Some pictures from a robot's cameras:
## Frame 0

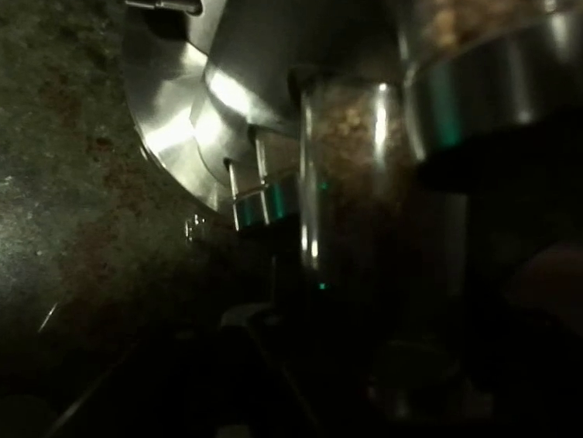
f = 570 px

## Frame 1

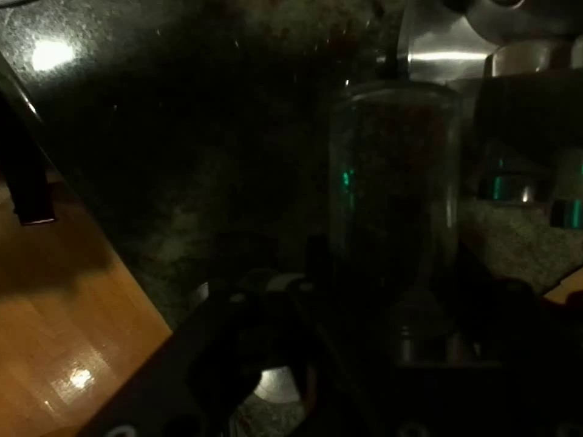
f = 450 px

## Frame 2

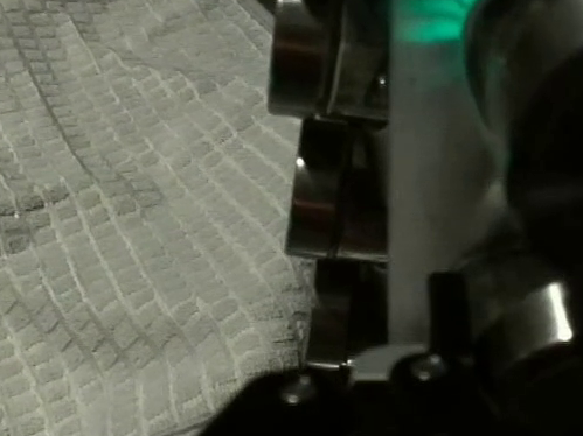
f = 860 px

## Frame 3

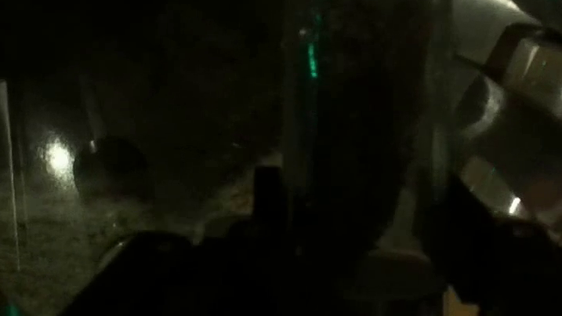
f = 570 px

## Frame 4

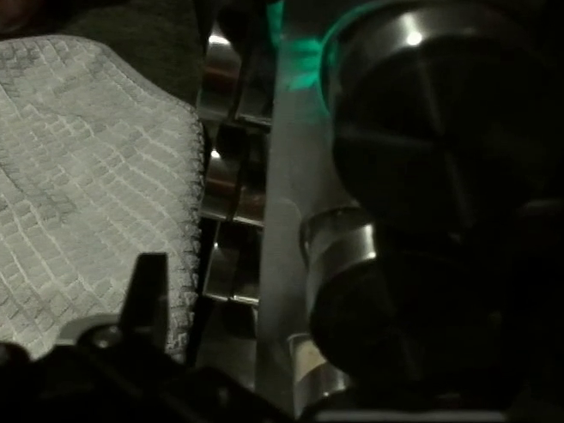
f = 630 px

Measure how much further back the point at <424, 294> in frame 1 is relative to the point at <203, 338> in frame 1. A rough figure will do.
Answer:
3 centimetres.
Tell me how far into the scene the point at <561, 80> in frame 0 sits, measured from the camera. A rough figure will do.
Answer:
7 centimetres.
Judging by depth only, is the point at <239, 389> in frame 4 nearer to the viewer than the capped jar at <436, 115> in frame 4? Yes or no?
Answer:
Yes.
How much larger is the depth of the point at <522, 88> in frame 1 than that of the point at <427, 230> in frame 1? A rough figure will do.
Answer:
8 centimetres.
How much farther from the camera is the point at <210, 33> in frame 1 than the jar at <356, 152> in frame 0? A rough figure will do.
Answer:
13 centimetres.
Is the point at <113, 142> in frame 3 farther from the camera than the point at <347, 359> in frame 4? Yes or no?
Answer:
Yes.
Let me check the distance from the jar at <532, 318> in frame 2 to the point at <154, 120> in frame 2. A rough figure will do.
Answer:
40 centimetres.
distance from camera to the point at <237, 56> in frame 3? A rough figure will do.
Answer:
25 centimetres.
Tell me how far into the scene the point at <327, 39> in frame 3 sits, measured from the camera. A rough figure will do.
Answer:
14 centimetres.
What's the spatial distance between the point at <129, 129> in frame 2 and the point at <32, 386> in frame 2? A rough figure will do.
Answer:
17 centimetres.
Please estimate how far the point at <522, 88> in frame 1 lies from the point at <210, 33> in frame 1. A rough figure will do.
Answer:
17 centimetres.
